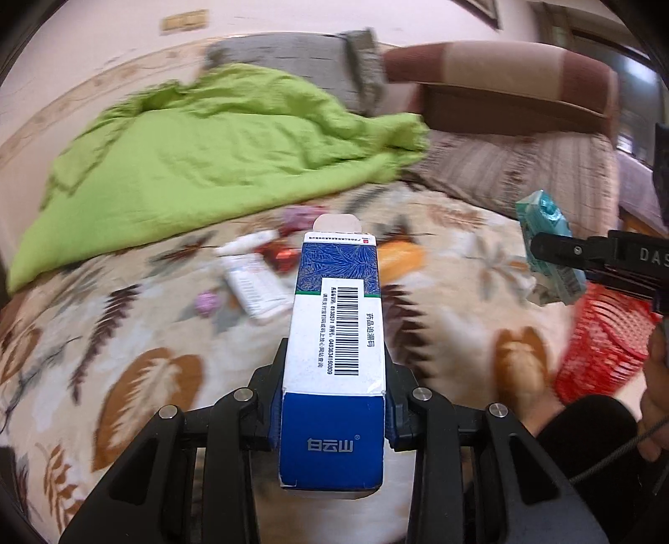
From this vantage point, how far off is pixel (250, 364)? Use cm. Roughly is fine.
It's roughly 22 cm from the lens.
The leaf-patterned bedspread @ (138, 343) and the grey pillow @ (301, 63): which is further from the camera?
The grey pillow, by depth.
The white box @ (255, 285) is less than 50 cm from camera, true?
yes
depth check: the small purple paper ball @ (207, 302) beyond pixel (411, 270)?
no
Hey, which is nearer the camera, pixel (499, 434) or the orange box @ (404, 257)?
Pixel (499, 434) is in front.
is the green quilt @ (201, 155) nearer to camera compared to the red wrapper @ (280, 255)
no
